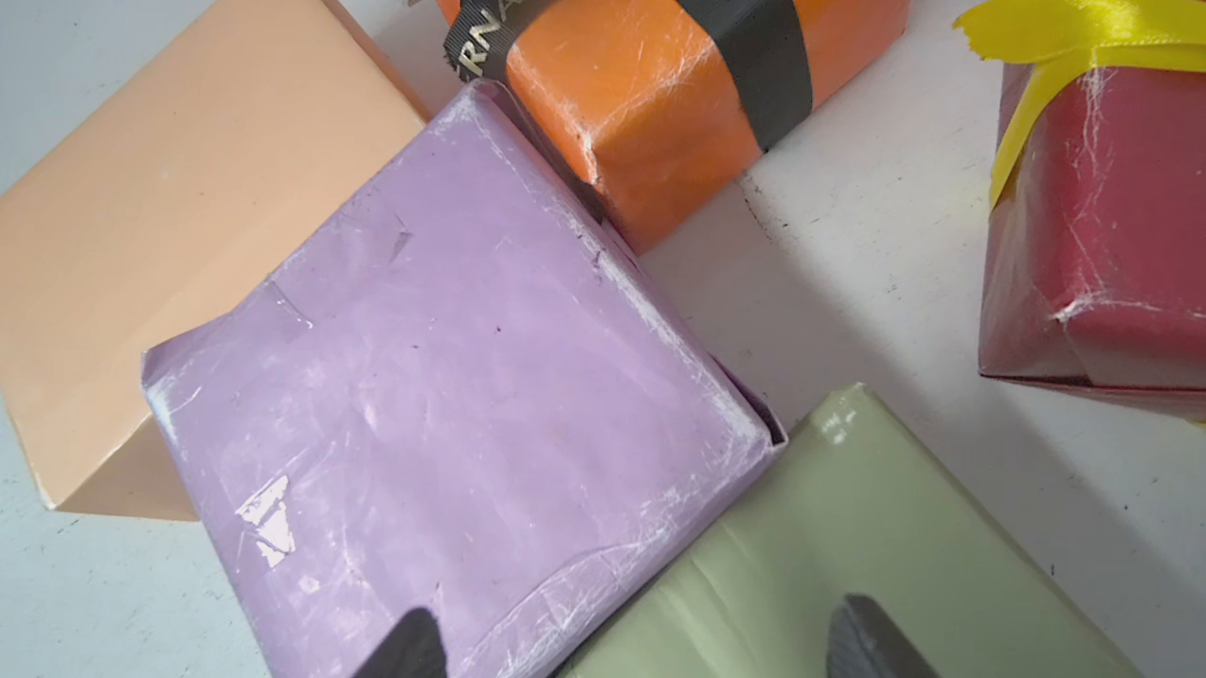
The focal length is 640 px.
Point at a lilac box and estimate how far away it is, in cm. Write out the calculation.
Location: (458, 429)
Opposite edges: (243, 605), (640, 275)
Size in the image = √((640 - 243)² + (605 - 275)²) = 516 px
Actual size ≈ 13.3 cm
Depth = focal length × actual size / size in the image = 640 × 13.3 / 516 = 16.5 cm
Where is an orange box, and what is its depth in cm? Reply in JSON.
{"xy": [616, 70], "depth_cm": 20.1}
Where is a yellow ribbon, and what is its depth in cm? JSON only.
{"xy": [1064, 19], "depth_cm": 17.1}
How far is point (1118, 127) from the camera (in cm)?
15.9
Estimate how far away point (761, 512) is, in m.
0.162
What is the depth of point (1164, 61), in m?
0.162
